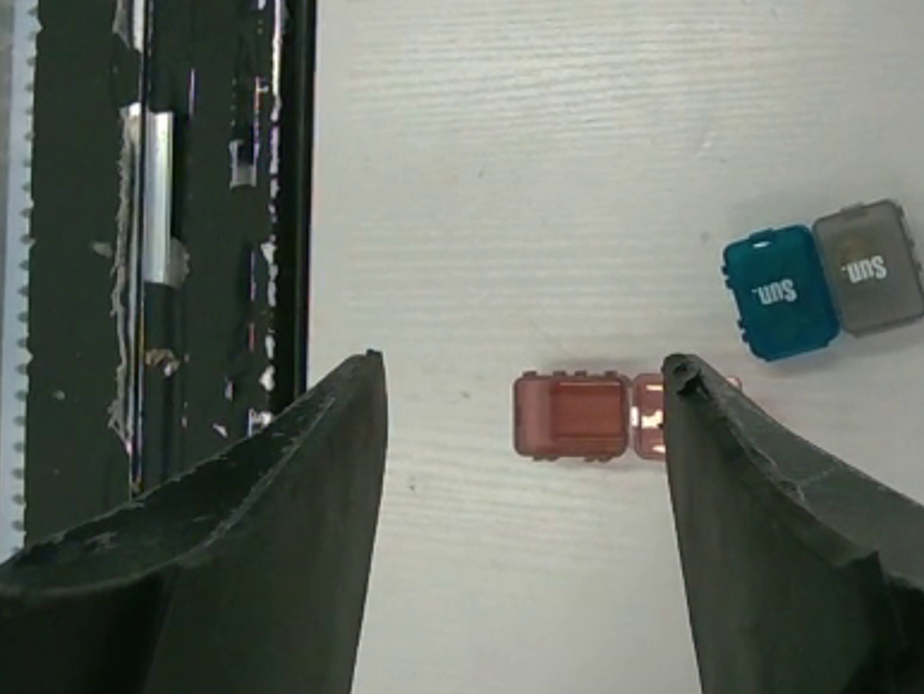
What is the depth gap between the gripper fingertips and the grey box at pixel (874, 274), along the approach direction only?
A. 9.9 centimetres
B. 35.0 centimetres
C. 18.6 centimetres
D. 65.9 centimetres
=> A.
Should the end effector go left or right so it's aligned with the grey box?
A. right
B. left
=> A.
